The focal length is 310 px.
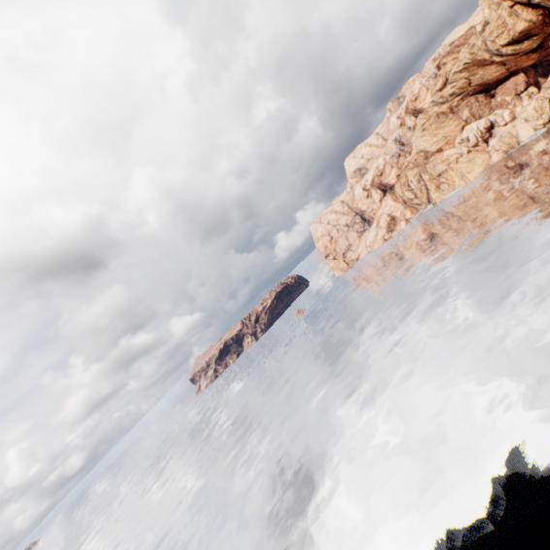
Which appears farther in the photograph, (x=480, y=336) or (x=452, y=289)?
(x=452, y=289)

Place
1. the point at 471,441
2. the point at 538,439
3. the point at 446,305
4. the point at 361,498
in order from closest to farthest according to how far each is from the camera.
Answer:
1. the point at 538,439
2. the point at 471,441
3. the point at 361,498
4. the point at 446,305

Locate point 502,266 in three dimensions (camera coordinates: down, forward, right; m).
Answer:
(-1.49, 49.67, 36.88)

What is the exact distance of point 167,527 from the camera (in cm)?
7021

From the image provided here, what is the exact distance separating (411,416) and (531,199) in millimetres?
51111

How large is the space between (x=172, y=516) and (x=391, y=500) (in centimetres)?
6305

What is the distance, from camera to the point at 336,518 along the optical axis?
35.8 meters

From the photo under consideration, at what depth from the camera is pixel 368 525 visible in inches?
1257

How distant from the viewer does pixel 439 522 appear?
26794 millimetres

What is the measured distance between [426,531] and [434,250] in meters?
64.9

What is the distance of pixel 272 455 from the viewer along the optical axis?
59.4 metres

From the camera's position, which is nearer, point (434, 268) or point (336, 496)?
point (336, 496)

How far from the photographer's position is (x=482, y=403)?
32737 millimetres

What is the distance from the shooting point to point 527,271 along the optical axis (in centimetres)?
4401

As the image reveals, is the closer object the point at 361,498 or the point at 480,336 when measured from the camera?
the point at 361,498

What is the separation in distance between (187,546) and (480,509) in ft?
178

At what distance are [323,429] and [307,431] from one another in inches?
194

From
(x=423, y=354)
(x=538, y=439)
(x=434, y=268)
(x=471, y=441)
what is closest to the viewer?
(x=538, y=439)

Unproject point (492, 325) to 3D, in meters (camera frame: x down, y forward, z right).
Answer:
(6.62, 40.77, 28.75)

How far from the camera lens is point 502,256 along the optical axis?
51959mm

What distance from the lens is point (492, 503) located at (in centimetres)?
2484

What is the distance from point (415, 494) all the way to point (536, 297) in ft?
91.4

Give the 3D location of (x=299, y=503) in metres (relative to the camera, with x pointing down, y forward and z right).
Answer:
(30.91, 42.63, 3.39)
